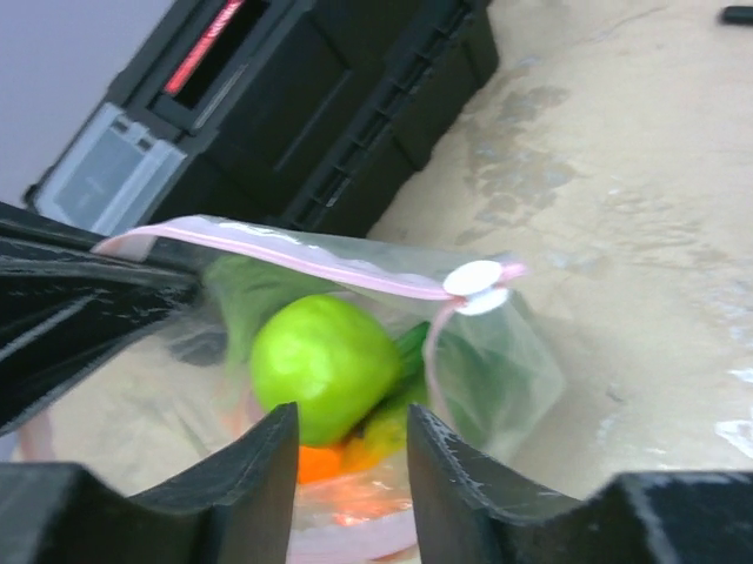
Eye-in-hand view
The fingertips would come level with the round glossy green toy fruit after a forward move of 78 millimetres.
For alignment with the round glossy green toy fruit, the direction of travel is left.
